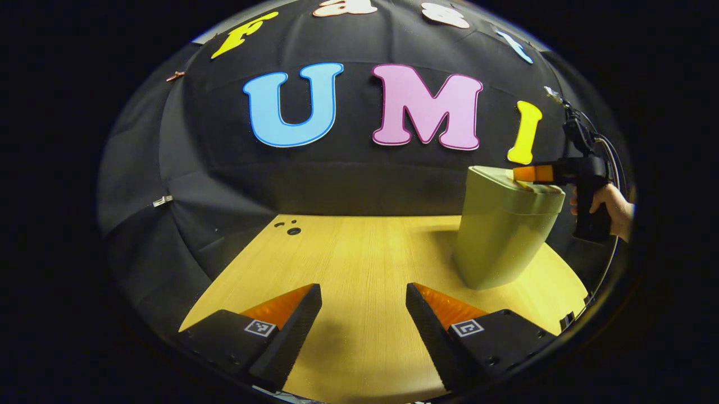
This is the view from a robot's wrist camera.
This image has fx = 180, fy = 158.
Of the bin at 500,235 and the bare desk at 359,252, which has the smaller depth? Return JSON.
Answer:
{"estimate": "bin"}
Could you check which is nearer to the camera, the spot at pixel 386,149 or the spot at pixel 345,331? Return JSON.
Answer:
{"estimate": "spot at pixel 345,331"}
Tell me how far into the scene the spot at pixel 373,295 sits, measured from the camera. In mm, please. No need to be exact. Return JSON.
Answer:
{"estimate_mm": 365}
